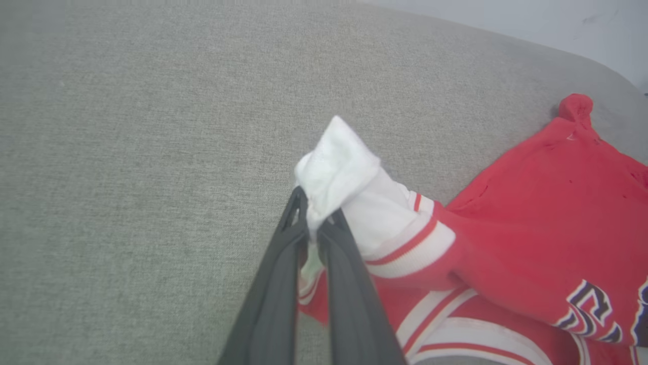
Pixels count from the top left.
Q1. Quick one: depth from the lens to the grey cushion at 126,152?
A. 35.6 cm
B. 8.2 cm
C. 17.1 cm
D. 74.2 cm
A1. C

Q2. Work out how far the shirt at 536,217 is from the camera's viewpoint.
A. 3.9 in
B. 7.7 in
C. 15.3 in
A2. B

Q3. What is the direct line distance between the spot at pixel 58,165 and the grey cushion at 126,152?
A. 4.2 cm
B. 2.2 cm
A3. A

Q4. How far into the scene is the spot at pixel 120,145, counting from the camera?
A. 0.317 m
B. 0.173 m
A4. B

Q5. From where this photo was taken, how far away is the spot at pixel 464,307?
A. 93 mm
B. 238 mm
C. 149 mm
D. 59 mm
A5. C

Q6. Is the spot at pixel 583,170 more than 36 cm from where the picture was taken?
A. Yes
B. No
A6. B

